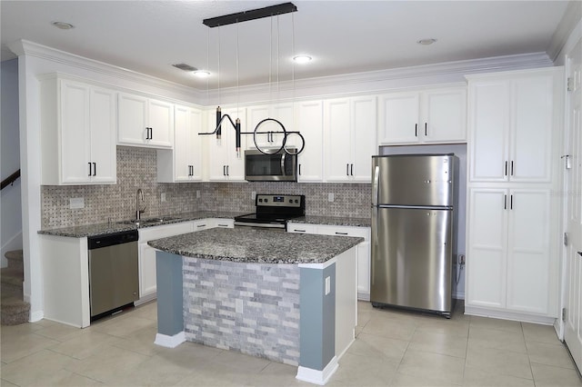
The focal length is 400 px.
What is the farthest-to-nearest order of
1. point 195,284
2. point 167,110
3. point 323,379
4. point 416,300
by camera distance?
point 167,110 > point 416,300 > point 195,284 > point 323,379

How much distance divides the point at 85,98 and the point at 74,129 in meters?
0.34

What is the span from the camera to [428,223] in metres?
3.99

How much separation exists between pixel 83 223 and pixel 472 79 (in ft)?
14.2

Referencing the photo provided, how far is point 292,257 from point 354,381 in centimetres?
100

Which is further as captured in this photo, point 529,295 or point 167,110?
point 167,110

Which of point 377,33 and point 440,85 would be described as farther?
point 440,85

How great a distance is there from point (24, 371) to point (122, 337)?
76cm

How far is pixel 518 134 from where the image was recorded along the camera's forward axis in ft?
12.4

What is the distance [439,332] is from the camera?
11.9ft

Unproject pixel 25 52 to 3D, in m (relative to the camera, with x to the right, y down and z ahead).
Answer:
(-2.50, -1.33, 3.75)

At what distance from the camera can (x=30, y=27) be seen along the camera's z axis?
3.35 meters

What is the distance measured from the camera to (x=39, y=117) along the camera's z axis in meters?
3.89

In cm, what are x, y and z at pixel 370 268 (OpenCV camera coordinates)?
(87, 82, 437)

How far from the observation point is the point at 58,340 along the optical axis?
3461 mm

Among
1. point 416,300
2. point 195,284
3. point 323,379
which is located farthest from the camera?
point 416,300

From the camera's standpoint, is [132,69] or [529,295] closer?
[529,295]

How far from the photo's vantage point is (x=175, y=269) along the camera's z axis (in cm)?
330

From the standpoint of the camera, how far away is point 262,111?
5254 millimetres

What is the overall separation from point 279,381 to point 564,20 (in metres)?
3.50

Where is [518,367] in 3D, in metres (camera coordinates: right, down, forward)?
(1.69, 1.29, 2.96)

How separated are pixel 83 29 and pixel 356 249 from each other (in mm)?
2985

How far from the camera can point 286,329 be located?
2.98 m
